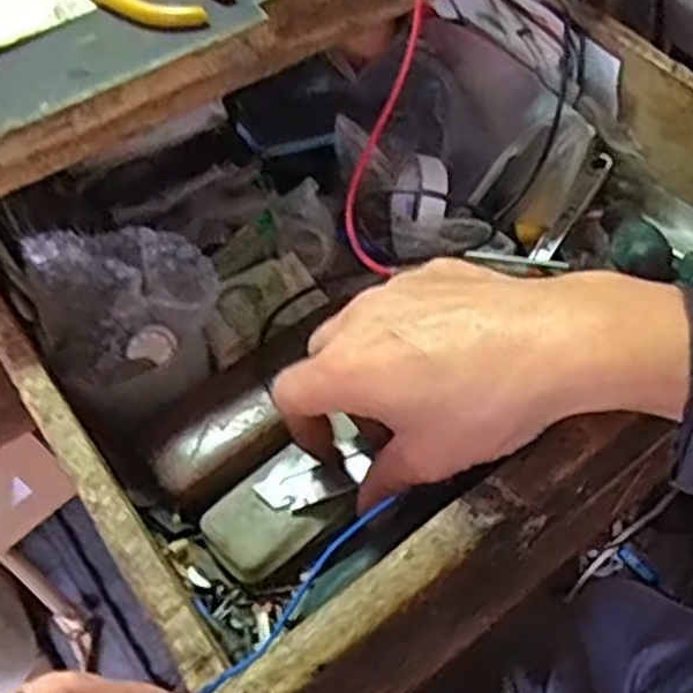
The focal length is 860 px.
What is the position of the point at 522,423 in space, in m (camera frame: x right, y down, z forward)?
(0.066, 0.029, 0.317)

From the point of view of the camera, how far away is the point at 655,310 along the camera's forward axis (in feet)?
1.011

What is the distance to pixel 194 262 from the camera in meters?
0.453

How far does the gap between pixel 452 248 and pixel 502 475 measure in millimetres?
192

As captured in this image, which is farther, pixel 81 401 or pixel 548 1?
pixel 548 1

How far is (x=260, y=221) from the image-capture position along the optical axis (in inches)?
20.26

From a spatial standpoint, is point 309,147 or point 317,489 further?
point 309,147

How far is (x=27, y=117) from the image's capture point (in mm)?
368

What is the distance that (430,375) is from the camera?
1.057 feet

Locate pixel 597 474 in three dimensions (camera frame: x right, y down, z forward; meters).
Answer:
(0.113, 0.057, 0.380)

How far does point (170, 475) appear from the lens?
1.440 ft

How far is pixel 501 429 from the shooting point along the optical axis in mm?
319

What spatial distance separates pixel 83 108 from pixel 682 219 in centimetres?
35.8

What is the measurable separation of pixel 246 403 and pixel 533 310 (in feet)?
0.620

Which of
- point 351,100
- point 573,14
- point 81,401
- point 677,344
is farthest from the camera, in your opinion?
point 351,100

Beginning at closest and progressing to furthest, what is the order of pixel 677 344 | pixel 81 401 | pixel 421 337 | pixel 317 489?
pixel 677 344 < pixel 421 337 < pixel 317 489 < pixel 81 401

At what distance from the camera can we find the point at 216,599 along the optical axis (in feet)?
1.379

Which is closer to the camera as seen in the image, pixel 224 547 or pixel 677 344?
pixel 677 344

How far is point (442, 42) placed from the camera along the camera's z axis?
568 millimetres

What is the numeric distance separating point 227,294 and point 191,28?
16.1 centimetres

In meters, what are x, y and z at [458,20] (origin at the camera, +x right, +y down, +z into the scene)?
(0.075, -0.219, 0.566)

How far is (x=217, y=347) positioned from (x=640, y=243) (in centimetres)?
23.9
